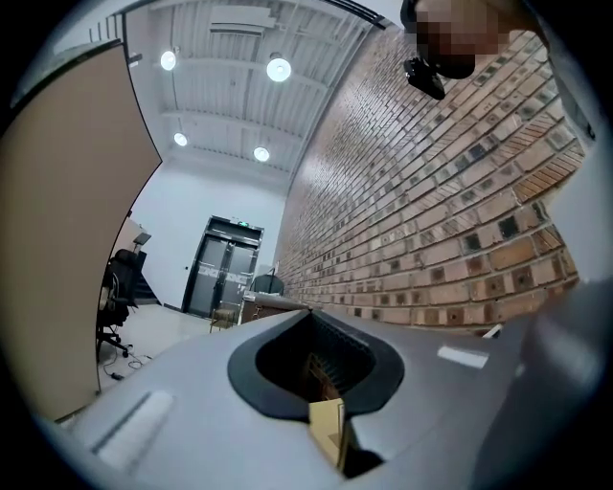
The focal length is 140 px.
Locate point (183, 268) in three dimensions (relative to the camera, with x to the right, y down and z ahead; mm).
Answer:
(-3476, 721, 3296)

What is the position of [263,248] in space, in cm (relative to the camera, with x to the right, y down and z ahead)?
(-135.1, 17.1, 438.0)

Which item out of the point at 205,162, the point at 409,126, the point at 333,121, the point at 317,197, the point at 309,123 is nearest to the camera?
the point at 409,126

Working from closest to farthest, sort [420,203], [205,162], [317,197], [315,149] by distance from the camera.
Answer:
[420,203], [317,197], [315,149], [205,162]

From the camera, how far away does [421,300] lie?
0.354 metres

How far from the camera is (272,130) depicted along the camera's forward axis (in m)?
3.700

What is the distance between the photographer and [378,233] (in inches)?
23.95

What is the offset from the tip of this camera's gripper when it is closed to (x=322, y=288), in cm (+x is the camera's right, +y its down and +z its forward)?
(9.7, 26.8, 87.2)

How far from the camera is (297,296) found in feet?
4.714

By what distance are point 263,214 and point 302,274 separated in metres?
3.745

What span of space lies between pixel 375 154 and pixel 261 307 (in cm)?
103.6

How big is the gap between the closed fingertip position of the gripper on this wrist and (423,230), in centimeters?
49.2

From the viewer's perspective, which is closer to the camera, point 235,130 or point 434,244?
point 434,244

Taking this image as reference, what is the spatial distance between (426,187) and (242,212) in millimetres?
4825

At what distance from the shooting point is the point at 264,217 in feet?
15.374

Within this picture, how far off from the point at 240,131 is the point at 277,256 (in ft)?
13.829

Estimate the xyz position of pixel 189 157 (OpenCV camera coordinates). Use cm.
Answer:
(-449.4, -326.2, 410.1)

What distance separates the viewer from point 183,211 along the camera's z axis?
3.659 m

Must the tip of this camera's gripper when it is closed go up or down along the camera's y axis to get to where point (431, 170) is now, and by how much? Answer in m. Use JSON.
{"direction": "up", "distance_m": 0.313}

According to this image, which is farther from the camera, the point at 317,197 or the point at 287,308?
the point at 317,197

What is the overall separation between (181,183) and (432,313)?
6.240 metres

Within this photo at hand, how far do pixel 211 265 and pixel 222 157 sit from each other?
13.471ft

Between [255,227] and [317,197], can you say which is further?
[255,227]

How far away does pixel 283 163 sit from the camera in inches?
199.29

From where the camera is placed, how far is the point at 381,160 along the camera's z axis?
2.194 feet

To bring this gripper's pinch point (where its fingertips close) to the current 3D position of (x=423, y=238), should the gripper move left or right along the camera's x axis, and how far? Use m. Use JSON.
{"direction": "right", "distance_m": 0.374}

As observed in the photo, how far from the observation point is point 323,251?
1.122m
